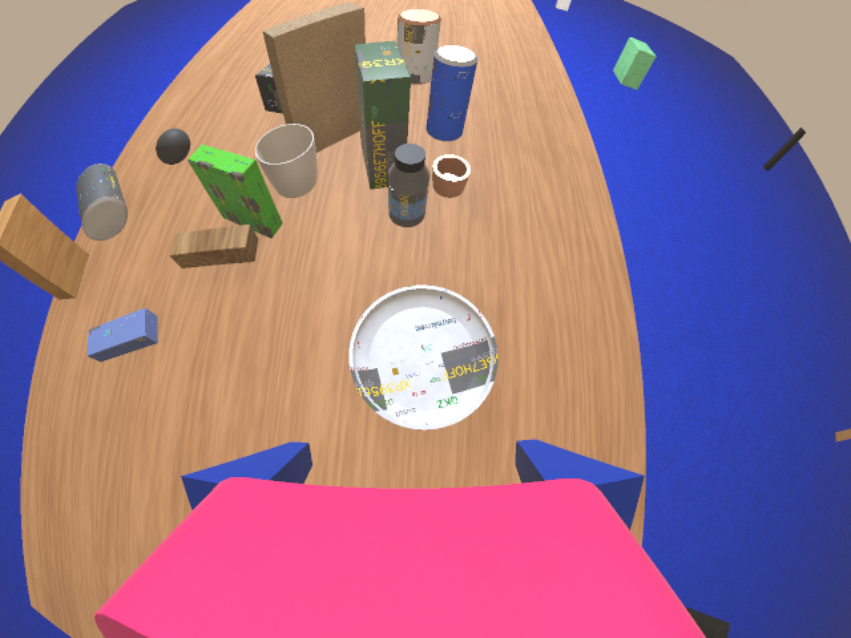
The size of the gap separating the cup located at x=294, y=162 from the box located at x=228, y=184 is 2.7 centimetres.
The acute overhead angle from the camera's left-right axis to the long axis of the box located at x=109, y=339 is 17°.
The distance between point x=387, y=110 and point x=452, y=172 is 13.9 centimetres.
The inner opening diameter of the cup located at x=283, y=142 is 6.8 centimetres.
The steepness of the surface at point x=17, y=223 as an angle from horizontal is 90°.
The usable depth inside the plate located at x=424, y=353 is 1.3 centimetres.
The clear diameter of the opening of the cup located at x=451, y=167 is 3.6 centimetres.
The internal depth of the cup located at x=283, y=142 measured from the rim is 6.4 centimetres.
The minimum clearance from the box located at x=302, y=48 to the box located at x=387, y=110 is 2.8 centimetres.
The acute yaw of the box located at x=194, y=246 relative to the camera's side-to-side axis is 4°.
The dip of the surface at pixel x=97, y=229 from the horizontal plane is 90°.
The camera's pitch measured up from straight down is 21°.
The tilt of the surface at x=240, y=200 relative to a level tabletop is 90°.
